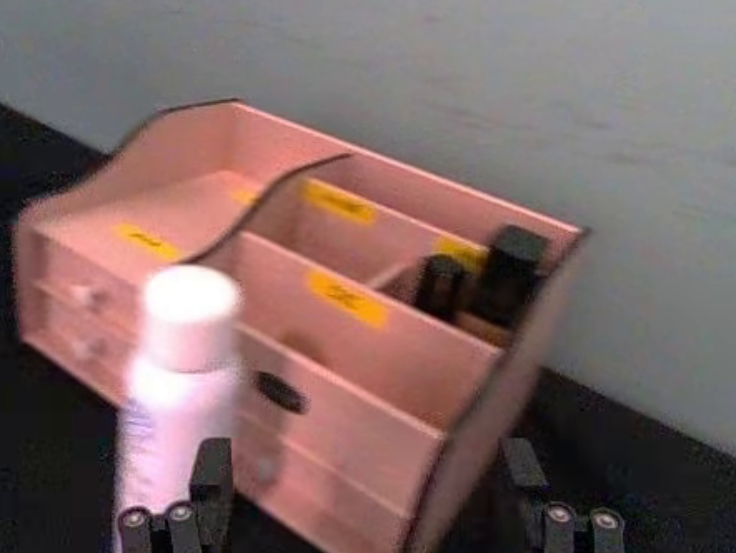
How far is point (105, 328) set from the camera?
0.373m

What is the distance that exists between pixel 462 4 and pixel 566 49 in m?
0.082

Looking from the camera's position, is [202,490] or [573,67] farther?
[573,67]

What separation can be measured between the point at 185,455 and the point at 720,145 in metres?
0.366

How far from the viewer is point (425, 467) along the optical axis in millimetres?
282

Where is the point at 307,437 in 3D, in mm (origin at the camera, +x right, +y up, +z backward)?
(-29, -76, -313)

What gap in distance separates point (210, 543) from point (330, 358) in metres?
0.234

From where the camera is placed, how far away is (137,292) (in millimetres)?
345

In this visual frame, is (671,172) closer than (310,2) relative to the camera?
Yes

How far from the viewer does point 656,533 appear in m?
0.376

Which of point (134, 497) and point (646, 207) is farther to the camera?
point (646, 207)

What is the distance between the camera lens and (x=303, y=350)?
0.375 metres

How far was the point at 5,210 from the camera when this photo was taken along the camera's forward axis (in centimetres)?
55.1

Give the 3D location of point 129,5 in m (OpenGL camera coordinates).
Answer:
(-0.237, 0.269, -0.627)

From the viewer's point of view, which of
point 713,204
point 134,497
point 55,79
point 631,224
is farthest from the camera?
point 55,79

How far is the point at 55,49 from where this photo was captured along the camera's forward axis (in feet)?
2.310

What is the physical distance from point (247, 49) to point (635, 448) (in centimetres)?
44.2

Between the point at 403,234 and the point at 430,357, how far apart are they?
8.6cm

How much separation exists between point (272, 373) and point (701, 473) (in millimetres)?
295

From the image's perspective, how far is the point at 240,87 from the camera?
23.20 inches

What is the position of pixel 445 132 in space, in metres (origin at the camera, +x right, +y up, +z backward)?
(0.059, 0.111, -0.503)

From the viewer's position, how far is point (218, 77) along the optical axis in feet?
1.963

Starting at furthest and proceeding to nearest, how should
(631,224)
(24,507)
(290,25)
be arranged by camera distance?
(290,25), (631,224), (24,507)
